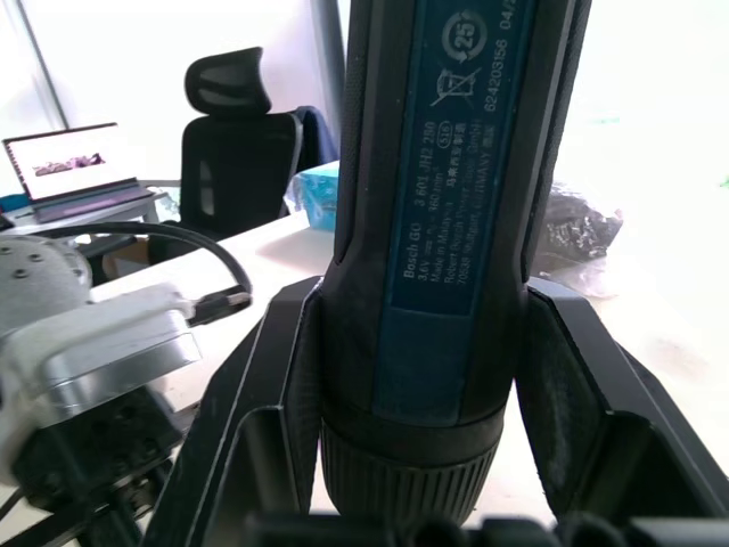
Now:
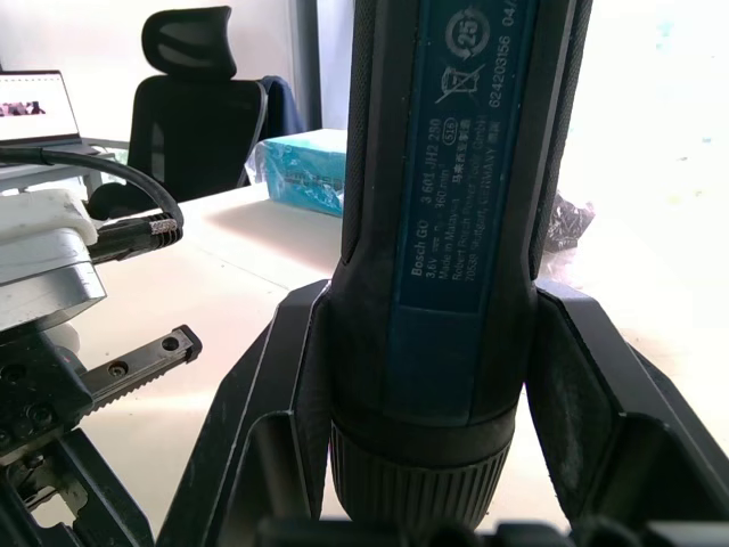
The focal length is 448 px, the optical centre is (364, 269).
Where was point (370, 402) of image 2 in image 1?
moved
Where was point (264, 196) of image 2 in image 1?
[305, 225]
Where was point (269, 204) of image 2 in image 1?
[309, 232]
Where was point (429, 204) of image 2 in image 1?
moved
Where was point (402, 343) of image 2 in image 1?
moved
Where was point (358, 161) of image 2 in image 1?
on the gripper
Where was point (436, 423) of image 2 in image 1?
moved
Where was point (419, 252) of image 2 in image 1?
moved
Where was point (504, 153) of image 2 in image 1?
on the gripper
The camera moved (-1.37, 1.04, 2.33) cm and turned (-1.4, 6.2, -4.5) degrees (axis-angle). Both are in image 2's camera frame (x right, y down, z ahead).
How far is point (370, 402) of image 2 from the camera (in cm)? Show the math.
In image 1: it moved, so can't triangulate
Estimated depth ≈ 7.9 cm
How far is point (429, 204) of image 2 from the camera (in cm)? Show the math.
In image 1: it moved, so can't triangulate
Estimated depth ≈ 6.6 cm
